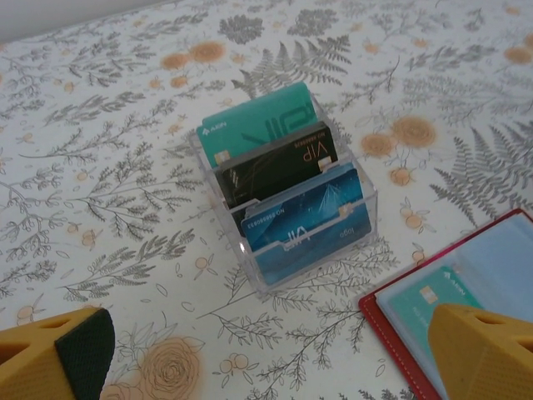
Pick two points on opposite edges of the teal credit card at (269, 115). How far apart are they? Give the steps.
Real size ~ 9.2 cm
Edges: (202, 145), (311, 98)
Size in the image = sqrt((311 - 202)**2 + (145 - 98)**2) = 119 px
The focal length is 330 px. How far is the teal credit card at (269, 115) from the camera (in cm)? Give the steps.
Distance from the camera = focal length * real size / size in the image = 330 * 9.2 / 119 = 25.5 cm
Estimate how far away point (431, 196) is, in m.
0.278
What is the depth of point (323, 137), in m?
0.242
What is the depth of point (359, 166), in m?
0.236
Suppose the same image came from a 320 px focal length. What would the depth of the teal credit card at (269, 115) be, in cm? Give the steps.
Distance from the camera = focal length * real size / size in the image = 320 * 9.2 / 119 = 24.7 cm
